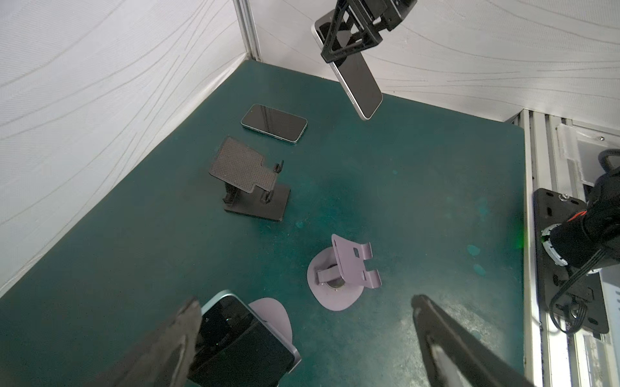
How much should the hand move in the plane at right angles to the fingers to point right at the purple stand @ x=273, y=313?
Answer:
Shift it 44mm to the left and 208mm down.
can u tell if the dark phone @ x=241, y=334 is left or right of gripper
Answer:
left
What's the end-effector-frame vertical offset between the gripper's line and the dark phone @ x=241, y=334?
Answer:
126mm down relative to the gripper axis.
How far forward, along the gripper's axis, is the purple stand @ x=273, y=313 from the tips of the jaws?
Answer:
Around 143mm forward.
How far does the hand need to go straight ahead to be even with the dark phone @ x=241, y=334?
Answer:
66mm along the approach axis.
